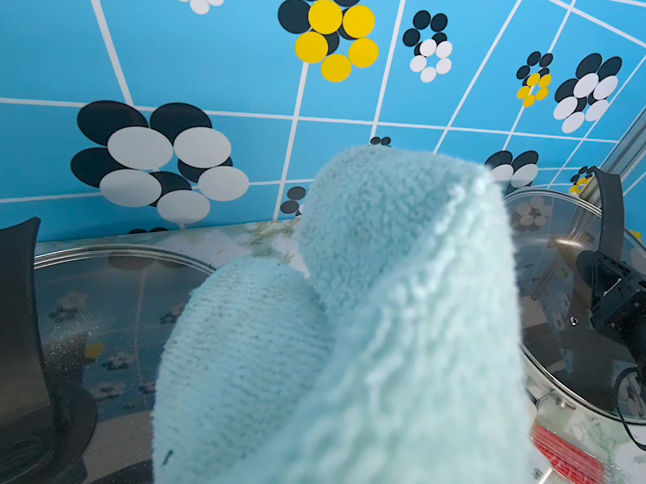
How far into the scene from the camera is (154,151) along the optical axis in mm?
461

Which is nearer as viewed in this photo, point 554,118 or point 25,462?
point 25,462

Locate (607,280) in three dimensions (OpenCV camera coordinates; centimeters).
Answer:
(32.7, 4.6, 38.2)

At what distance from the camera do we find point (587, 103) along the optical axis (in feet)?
1.629

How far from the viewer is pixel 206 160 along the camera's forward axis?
48.2cm

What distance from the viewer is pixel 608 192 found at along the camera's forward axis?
1.361 ft

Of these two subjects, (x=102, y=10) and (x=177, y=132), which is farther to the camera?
(x=177, y=132)

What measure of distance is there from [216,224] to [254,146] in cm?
14.0

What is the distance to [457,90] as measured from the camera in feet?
1.472

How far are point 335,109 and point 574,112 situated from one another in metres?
0.387

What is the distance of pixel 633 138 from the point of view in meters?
0.560

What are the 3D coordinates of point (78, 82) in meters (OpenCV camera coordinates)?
(-0.214, -0.139, 0.391)

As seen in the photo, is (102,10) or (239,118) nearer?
(102,10)

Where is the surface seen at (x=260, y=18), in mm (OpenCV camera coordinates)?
(-58, -200, 358)

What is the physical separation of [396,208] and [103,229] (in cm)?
54.9

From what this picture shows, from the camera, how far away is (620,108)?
1.691 ft

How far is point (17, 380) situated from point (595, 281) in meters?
0.514

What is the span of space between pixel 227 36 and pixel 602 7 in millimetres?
444

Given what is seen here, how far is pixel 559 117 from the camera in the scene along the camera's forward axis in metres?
0.511

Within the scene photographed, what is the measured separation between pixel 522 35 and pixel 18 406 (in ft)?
1.785

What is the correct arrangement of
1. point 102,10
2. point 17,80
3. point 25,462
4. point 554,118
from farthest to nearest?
point 554,118 → point 17,80 → point 102,10 → point 25,462

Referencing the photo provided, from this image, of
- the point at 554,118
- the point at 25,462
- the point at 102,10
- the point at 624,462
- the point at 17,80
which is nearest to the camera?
the point at 25,462

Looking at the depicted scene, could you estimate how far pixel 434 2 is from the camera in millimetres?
357
